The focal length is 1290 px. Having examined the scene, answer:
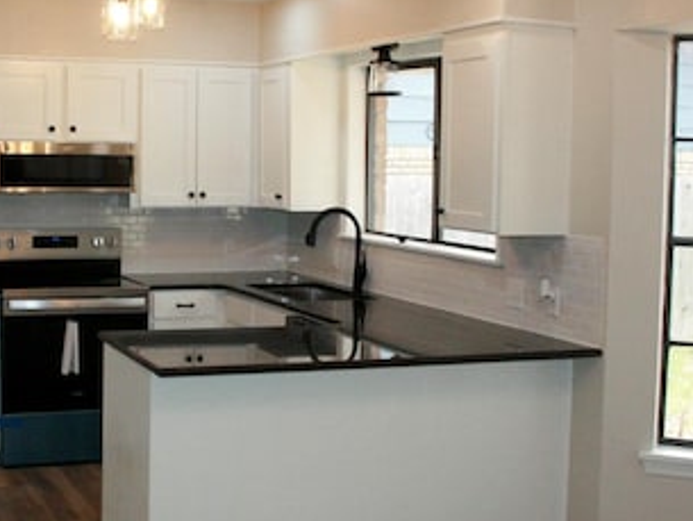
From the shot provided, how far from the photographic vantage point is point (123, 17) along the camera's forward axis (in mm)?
5165

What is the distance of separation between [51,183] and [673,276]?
3.28m

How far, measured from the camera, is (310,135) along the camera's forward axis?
6666mm

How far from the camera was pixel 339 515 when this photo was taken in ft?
14.8

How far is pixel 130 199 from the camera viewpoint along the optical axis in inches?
273

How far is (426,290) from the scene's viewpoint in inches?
232

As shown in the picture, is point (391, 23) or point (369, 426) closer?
point (369, 426)

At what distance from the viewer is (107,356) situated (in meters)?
4.65

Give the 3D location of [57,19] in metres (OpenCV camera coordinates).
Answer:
(-1.50, -1.26, 6.63)

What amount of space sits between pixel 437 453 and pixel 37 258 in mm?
2932

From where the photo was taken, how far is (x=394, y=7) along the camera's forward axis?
5.55 m

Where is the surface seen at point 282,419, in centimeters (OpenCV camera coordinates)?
(-22, 54, 436)

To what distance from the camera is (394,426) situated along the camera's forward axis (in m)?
4.57

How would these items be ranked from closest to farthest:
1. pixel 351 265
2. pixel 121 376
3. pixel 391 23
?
1. pixel 121 376
2. pixel 391 23
3. pixel 351 265

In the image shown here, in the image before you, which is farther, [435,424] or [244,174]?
[244,174]

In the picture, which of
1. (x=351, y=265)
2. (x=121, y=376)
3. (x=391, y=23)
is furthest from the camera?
(x=351, y=265)

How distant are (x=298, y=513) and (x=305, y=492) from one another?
76 mm

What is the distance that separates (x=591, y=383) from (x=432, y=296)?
118 centimetres

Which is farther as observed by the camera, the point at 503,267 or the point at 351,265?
the point at 351,265

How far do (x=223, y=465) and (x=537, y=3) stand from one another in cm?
203

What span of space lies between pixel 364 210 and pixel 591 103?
2.09 m

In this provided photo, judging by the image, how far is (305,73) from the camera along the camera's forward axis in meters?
6.65

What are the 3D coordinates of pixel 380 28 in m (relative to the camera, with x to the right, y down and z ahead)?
(0.15, -1.01, 5.68)
